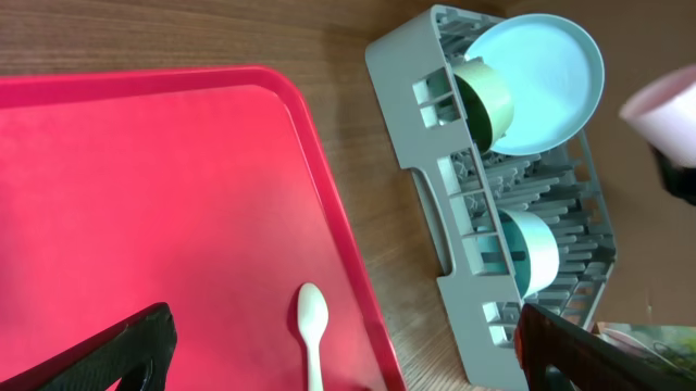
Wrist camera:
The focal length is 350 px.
> how far do the fingers have to go forward to get to the white spoon at <312, 310>
Use millimeters.
It's 173 mm.
> Is the white spoon at <312, 310> located at the right of the gripper, in this picture?
No.
